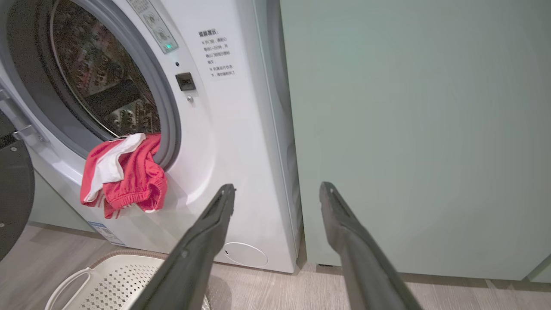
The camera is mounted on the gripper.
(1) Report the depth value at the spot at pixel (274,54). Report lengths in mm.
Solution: 232 mm
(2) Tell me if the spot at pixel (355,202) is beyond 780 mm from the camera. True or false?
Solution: False
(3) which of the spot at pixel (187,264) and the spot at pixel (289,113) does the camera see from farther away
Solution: The spot at pixel (289,113)
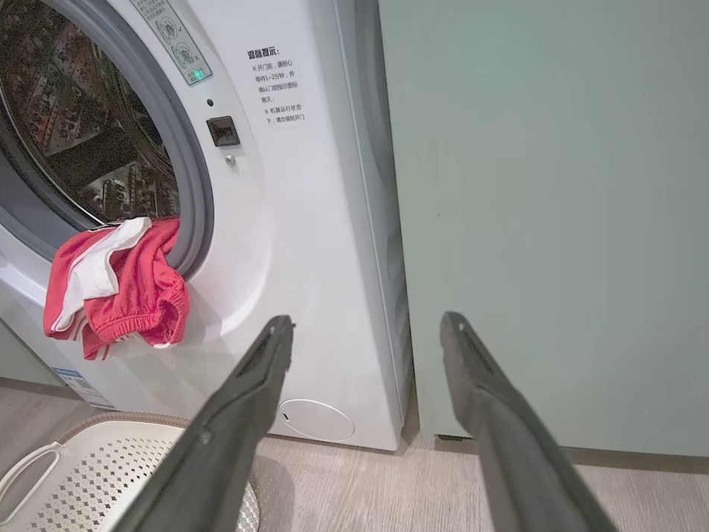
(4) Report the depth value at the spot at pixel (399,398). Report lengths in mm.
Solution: 488 mm
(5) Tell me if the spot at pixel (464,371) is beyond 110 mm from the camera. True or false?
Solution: False
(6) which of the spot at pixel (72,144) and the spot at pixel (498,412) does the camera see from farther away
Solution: The spot at pixel (72,144)
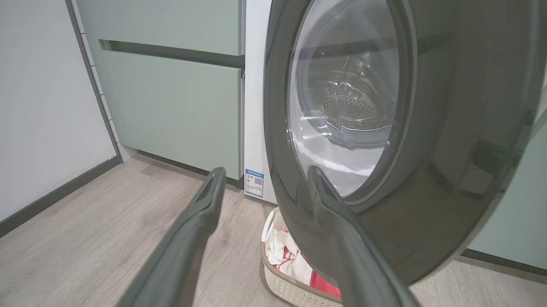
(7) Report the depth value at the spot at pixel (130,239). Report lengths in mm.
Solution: 649 mm
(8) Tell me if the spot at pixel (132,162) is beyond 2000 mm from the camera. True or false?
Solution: False
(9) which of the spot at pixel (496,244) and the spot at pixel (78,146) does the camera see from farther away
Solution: The spot at pixel (78,146)
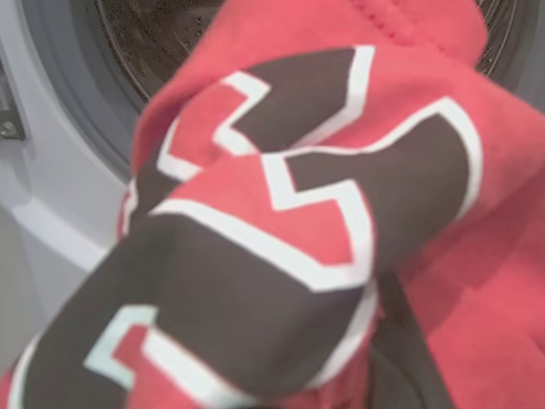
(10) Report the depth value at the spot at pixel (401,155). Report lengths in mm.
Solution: 75 mm
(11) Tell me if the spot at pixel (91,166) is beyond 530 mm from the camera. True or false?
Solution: False
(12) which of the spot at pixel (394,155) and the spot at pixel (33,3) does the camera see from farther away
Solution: The spot at pixel (33,3)
